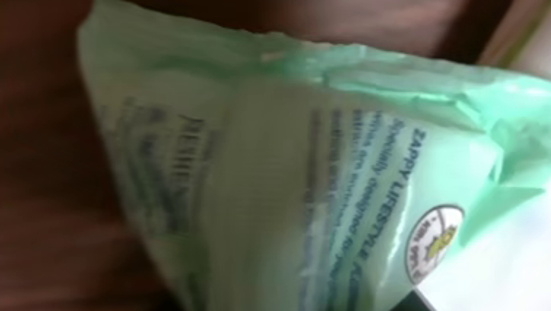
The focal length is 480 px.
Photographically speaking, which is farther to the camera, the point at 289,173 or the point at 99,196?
the point at 99,196

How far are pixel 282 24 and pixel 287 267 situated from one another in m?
0.048

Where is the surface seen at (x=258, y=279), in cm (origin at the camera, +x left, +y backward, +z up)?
(0.2, -6.7, -1.7)

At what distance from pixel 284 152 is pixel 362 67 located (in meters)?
0.028

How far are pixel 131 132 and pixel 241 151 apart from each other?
0.020 metres

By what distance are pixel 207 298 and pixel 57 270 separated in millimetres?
56

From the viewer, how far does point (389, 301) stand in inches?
2.78

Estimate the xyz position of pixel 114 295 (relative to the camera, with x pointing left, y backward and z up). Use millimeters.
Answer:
(38, -114, -33)

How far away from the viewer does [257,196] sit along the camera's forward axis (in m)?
0.068

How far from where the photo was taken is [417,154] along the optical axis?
6.9cm

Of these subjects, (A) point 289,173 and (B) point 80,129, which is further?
(B) point 80,129

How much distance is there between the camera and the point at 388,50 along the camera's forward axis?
0.308 ft

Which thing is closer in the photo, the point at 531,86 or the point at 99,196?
the point at 531,86

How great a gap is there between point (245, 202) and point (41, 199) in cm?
5.9

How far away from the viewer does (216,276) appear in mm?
70

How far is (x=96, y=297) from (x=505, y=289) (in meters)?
0.094

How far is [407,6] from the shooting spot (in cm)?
9.1

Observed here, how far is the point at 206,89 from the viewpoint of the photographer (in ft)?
0.253

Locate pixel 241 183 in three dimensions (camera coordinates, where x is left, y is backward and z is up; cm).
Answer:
(0.5, -6.9, -0.4)

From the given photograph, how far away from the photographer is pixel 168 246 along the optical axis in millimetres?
75

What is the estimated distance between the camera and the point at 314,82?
7.7cm
